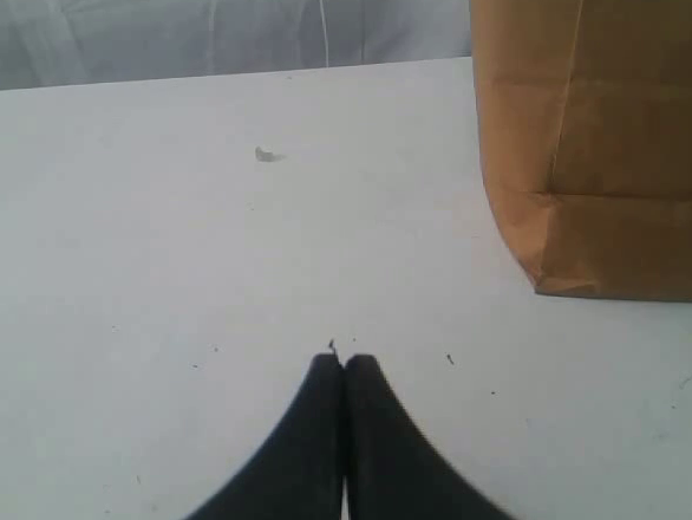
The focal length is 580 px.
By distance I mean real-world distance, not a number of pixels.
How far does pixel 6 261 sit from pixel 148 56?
17.19 inches

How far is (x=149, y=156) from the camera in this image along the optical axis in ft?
1.824

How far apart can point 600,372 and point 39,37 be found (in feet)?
2.577

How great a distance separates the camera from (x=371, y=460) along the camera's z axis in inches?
3.20

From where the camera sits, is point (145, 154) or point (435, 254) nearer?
point (435, 254)

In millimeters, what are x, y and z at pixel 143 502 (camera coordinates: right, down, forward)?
(-93, 112, 273)

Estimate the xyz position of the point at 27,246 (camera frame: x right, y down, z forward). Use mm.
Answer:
(-246, -11, 450)

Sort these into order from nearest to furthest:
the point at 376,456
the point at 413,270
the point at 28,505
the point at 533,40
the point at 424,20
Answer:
the point at 376,456 → the point at 28,505 → the point at 533,40 → the point at 413,270 → the point at 424,20

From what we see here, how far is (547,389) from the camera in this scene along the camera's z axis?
0.322 metres

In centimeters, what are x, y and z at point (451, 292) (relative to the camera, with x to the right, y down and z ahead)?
(7.0, 2.1, 38.8)

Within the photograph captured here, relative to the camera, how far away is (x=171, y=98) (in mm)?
656

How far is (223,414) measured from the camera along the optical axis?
313 mm

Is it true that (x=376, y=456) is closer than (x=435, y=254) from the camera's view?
Yes

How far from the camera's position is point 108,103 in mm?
652

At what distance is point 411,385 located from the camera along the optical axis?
12.79 inches

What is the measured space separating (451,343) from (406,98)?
0.361 m

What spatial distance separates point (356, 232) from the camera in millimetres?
447

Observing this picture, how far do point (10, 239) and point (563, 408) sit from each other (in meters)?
0.419

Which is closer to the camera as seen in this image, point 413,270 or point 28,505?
point 28,505

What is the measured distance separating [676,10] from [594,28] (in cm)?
4.0

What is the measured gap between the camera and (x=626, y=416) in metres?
0.308

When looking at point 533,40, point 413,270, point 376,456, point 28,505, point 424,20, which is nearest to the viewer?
point 376,456
